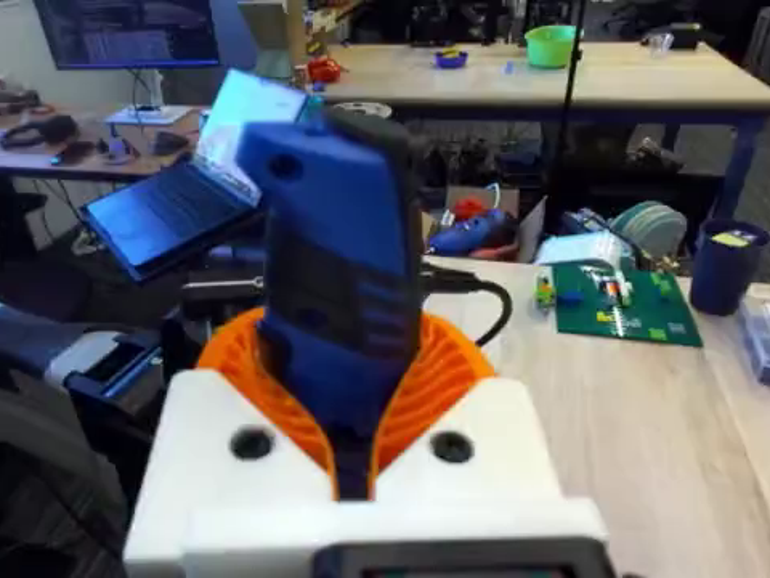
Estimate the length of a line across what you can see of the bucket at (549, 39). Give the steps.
True size ≈ 15.2 cm
Edge pixels: (528, 47), (571, 47)
Apparent size = 571 - 528 = 43 px
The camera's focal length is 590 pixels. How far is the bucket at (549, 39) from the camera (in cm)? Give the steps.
Distance = focal length × true size / apparent size = 590 × 15.2 / 43 = 208.6 cm
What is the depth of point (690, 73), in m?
1.998
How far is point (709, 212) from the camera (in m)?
1.868
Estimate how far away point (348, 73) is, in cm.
233.5
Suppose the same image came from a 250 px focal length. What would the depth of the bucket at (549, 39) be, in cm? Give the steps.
Distance = focal length × true size / apparent size = 250 × 15.2 / 43 = 88.4 cm
